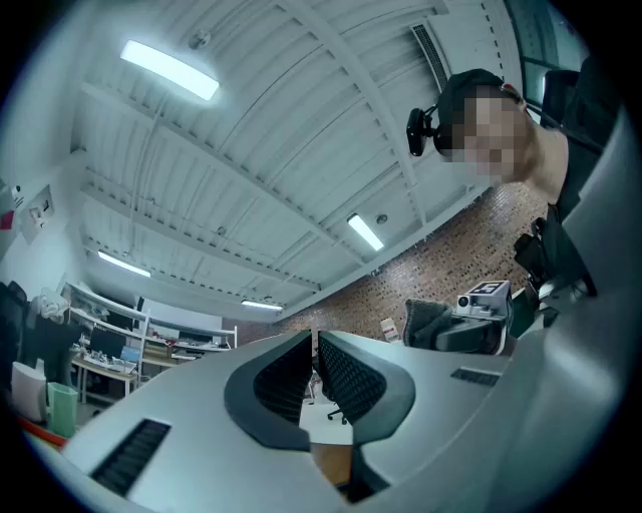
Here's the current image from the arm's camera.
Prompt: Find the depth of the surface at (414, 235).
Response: I'd say 335.7 cm.

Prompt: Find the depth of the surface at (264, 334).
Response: I'd say 491.3 cm.

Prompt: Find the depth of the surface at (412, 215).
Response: I'd say 302.9 cm.

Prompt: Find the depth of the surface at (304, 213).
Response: I'd say 236.1 cm.

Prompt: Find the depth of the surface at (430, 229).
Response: I'd say 316.5 cm.

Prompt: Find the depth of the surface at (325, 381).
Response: I'd say 9.0 cm.

